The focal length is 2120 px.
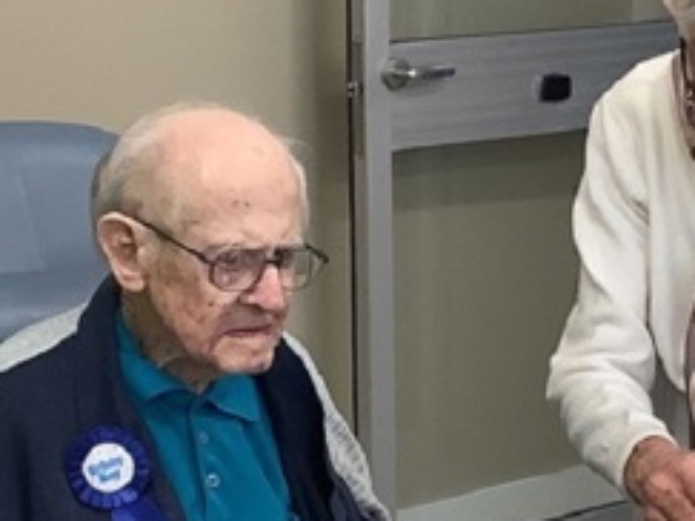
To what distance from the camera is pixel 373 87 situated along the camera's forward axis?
3474mm

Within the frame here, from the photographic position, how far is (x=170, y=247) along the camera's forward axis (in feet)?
5.92

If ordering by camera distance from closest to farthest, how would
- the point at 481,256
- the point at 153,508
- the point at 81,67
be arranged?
1. the point at 153,508
2. the point at 81,67
3. the point at 481,256

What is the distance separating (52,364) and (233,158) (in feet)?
0.79

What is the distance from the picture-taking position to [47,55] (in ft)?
10.8

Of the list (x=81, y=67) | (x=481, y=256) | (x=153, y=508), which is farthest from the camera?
(x=481, y=256)

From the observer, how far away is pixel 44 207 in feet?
7.04

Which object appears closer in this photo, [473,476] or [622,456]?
[622,456]

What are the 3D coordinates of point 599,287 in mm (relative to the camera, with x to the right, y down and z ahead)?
(230, 25, 1974)

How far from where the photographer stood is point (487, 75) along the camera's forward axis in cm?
367

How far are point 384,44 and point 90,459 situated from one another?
5.80 feet

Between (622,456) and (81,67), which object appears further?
(81,67)

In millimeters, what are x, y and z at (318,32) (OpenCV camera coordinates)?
(-50, -390, 3652)

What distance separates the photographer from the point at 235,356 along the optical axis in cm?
180

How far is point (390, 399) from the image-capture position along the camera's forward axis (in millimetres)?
3638

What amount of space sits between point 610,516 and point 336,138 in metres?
0.95

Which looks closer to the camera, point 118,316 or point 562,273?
point 118,316

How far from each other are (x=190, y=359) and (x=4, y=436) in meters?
0.18

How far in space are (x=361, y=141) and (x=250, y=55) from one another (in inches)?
9.6

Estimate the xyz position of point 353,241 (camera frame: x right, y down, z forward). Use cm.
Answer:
(1, -3, 360)

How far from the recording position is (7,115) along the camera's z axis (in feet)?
10.7

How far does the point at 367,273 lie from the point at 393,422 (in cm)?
29

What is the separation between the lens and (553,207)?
4.03 m
